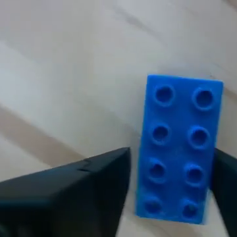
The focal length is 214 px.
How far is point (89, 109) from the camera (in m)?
0.111
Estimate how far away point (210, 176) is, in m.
0.096
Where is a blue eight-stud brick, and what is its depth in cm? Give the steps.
Position in the image: (181, 145)
Edges: (170, 220), (185, 78)
Span in the image = sqrt((185 - 170)^2 + (220 - 78)^2) = 143 px
Actual span ≈ 6.0 cm
Distance = focal length * actual span / span in the image = 214 * 6.0 / 143 = 9.0 cm
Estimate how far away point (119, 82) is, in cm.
10.8
